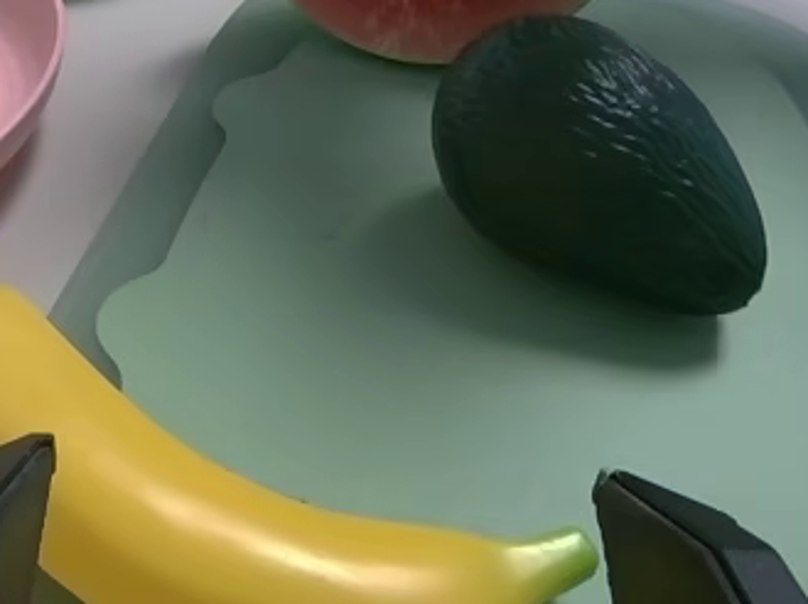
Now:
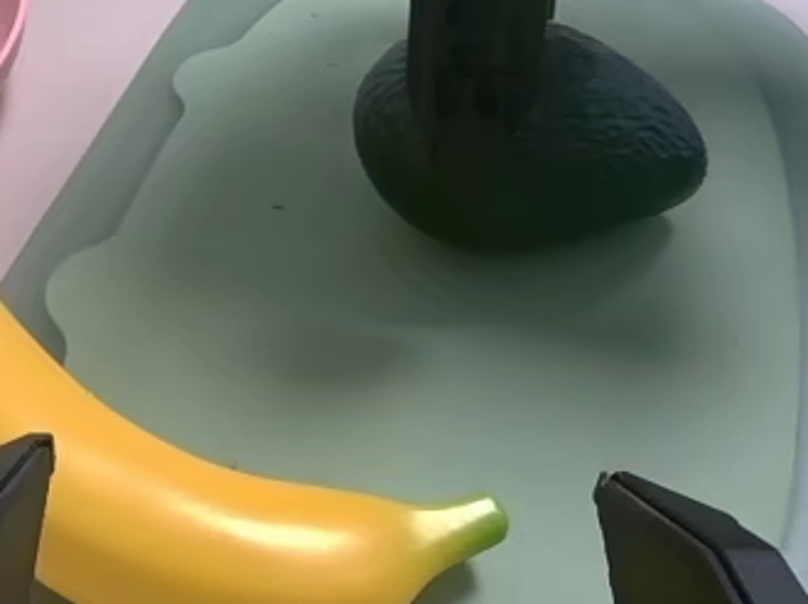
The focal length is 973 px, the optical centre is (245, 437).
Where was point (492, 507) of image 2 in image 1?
[581, 541]
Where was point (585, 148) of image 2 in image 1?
[651, 174]
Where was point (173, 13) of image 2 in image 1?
[206, 40]
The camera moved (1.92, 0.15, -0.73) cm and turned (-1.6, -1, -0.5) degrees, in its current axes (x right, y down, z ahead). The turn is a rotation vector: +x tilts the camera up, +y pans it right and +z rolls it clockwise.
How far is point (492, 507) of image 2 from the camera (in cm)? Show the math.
In image 1: (581, 541)
Lens distortion: small
Corrected for the turn = (581, 541) rotated by (1.6, 1, 0.5) degrees = (598, 517)
Disparity in x = 598 - 492 = 106 px
Pixels from centre = 598 - 245 = 353 px
Depth = (focal length * move right - pixels from centre * move ahead) / disparity = (973 * 1.92 - 353 * (-0.73)) / 106 = (1868.16 - (-257.69)) / 106 = 2125.85 / 106 = 20.1 cm
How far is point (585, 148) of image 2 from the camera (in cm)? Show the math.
In image 1: (651, 174)
Lens distortion: small
Corrected for the turn = (651, 174) rotated by (1.6, 1, 0.5) degrees = (677, 146)
Disparity in x = 677 - 585 = 92 px
Pixels from centre = 677 - 245 = 432 px
Depth = (focal length * move right - pixels from centre * move ahead) / disparity = (973 * 1.92 - 432 * (-0.73)) / 92 = (1868.16 - (-315.36)) / 92 = 2183.52 / 92 = 23.7 cm
